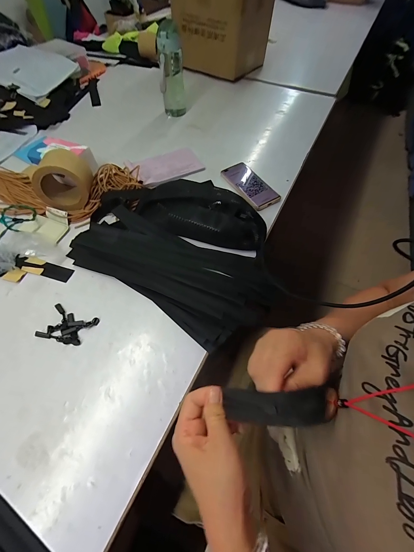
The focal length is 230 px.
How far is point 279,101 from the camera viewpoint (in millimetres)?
895

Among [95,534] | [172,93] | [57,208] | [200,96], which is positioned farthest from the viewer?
[200,96]

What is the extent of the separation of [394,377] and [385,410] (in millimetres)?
31

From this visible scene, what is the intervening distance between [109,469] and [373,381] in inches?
13.52

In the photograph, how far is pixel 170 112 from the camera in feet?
2.536

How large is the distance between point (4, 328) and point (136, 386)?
26.2 cm

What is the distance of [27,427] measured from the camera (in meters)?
0.336

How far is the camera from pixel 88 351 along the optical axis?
15.29 inches

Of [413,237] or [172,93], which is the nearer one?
[172,93]

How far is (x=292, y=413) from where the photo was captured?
0.221 m

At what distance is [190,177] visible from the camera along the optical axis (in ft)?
2.024

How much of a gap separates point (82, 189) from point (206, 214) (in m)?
0.283

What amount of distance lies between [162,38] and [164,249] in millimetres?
573

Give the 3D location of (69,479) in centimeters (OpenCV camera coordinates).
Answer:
(-18.2, 26.8, 30.6)

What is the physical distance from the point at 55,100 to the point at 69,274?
2.222 ft

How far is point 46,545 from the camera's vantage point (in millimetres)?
275

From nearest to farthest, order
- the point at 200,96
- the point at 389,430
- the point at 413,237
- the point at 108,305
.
the point at 389,430
the point at 108,305
the point at 200,96
the point at 413,237

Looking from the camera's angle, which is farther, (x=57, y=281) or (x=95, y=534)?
(x=57, y=281)

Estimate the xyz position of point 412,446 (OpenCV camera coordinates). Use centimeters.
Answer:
(15.4, 12.8, 17.4)

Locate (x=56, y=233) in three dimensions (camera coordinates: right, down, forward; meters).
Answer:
(-0.324, -0.092, 0.497)

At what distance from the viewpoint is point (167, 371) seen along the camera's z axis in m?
0.376

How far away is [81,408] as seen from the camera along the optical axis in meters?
0.349

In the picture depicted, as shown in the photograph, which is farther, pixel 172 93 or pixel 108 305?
pixel 172 93
